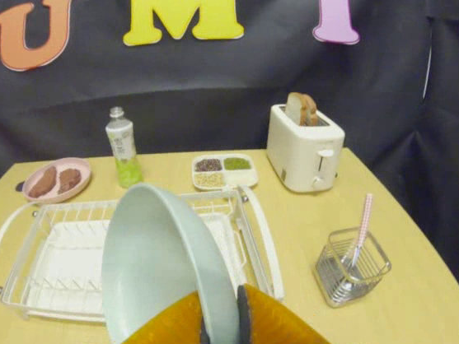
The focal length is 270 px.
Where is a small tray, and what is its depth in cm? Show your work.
Pixel: (211, 178)
Edges: (191, 173), (256, 168)
Apparent size = √((256 − 191)² + (173 − 168)²) = 65 px
True size ≈ 16.8 cm
Distance from the camera = focal length × true size / apparent size = 270 × 16.8 / 65 = 69.8 cm
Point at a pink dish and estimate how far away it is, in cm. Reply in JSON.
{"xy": [72, 162], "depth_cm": 70.5}
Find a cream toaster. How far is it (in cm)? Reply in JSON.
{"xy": [303, 150], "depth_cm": 54.4}
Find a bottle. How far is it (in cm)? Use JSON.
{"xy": [119, 127], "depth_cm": 53.8}
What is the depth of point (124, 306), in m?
0.219
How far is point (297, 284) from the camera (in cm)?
40.1
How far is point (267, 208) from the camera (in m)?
0.575
